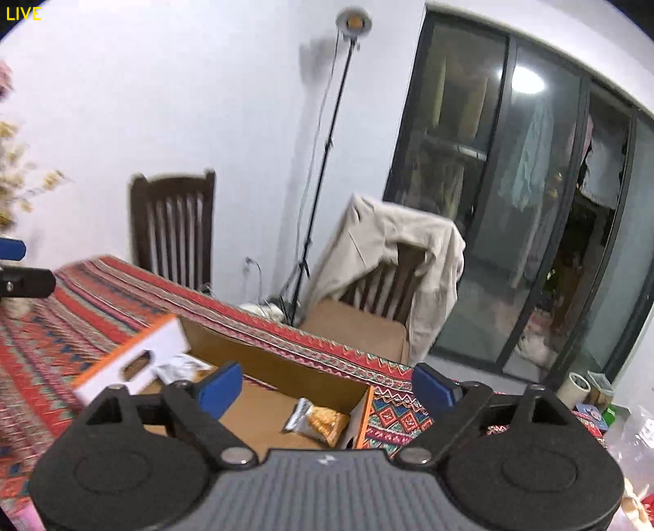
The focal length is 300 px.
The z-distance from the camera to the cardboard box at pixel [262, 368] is 42.4 centimetres.
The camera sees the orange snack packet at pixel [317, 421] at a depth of 36.5 centimetres.
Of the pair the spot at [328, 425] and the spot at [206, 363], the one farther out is the spot at [206, 363].
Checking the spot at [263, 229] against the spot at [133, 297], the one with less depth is the spot at [133, 297].
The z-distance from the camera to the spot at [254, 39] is 90.8 centimetres.
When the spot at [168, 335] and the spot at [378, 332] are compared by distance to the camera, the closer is the spot at [168, 335].
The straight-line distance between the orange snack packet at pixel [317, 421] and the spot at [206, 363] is 19.6 centimetres.
